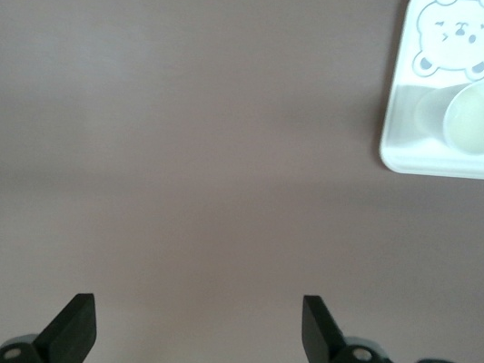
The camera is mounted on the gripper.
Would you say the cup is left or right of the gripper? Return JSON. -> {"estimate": "right"}
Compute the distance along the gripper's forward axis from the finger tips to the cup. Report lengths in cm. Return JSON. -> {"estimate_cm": 22.5}
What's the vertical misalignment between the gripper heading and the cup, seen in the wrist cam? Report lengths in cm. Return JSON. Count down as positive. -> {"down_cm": -11.4}
